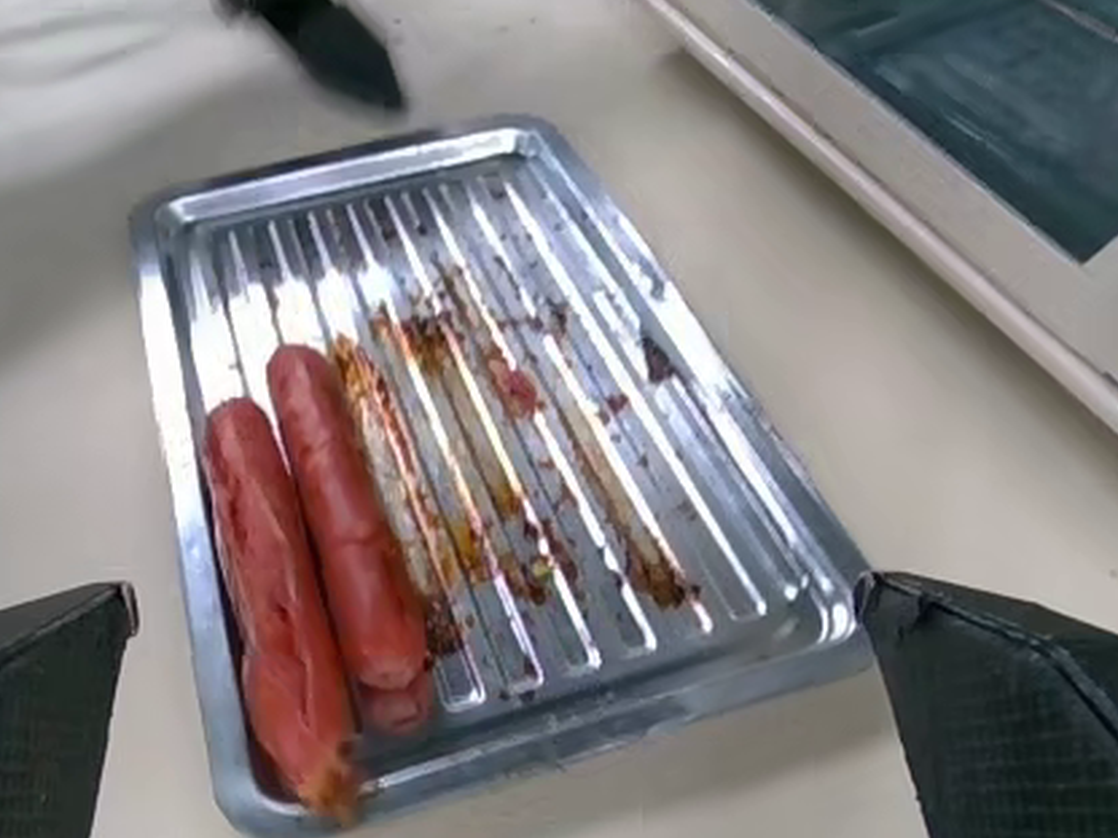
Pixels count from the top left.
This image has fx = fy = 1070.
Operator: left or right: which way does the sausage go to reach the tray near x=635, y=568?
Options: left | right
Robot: right
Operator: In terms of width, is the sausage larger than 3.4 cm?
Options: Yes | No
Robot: No
